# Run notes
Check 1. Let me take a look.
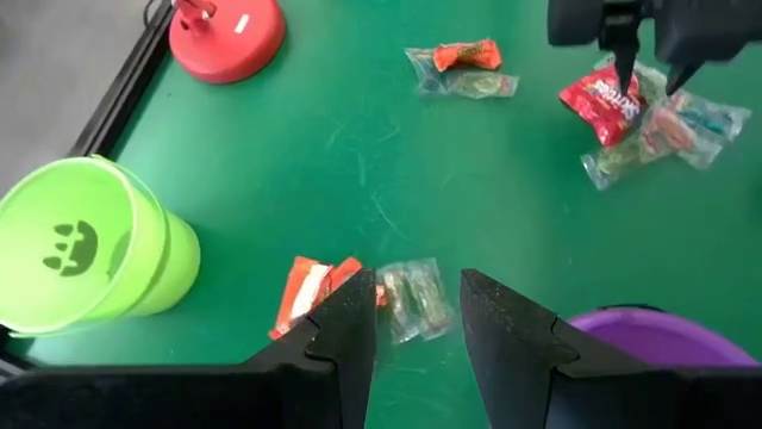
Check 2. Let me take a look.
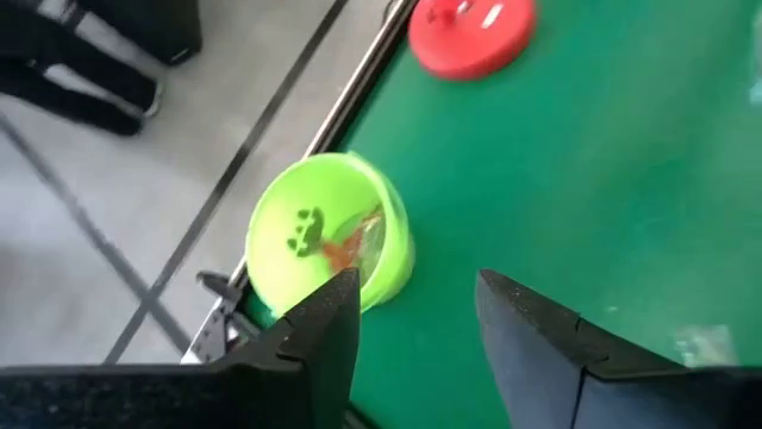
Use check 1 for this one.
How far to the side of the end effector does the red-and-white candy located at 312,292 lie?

Left by 3 inches.

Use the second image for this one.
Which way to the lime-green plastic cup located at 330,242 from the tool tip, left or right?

Left.

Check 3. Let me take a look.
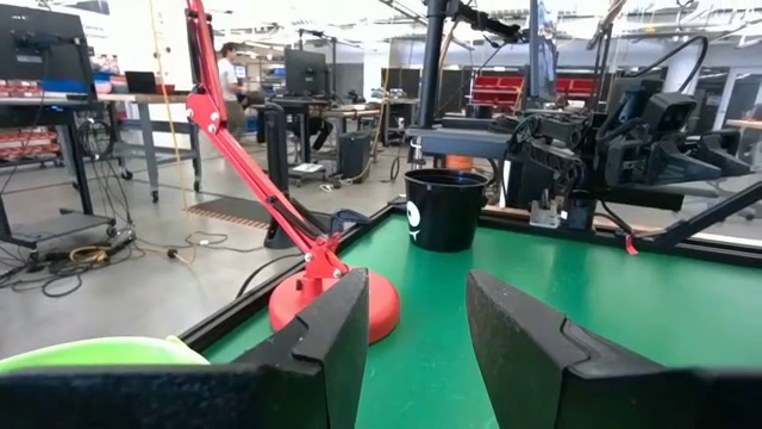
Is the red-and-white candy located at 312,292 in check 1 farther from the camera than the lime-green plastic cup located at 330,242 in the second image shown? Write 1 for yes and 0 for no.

0

